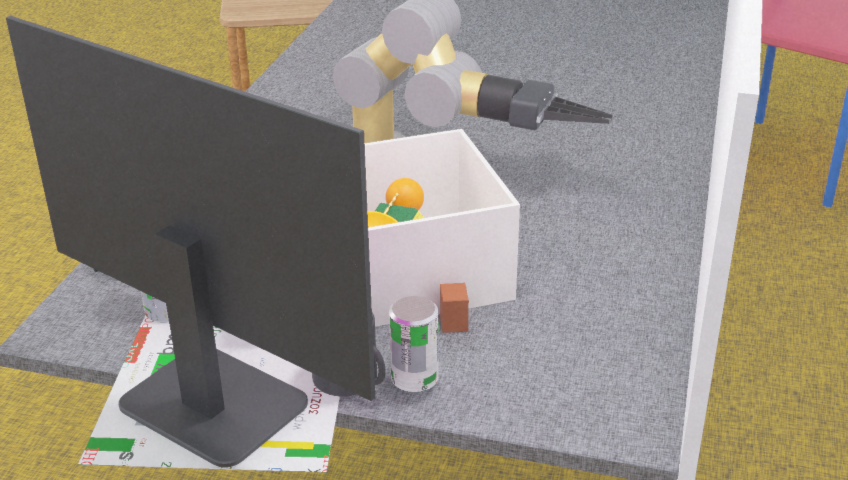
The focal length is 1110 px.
- What's the length of the vector from the can at pixel [414, 343] to the block at pixel [454, 307] (meters)?
- roughly 0.16 metres
- How far does the block at pixel [454, 307] lie from the point of view of this shot (meters)?
- roughly 1.61 metres
- Please report the distance between the lens and the monitor at pixel [206, 230]. (in meters)
- roughly 1.33 metres
- What distance is there between the monitor at pixel [206, 230] and point [387, 131] (meters)?
- roughly 0.77 metres
- Identify whichever of point [844, 161] and point [206, 386] lies farther from the camera.
- point [844, 161]
- Give me the range from the camera to the can at pixel [414, 343]. (in meters)
- roughly 1.47 metres
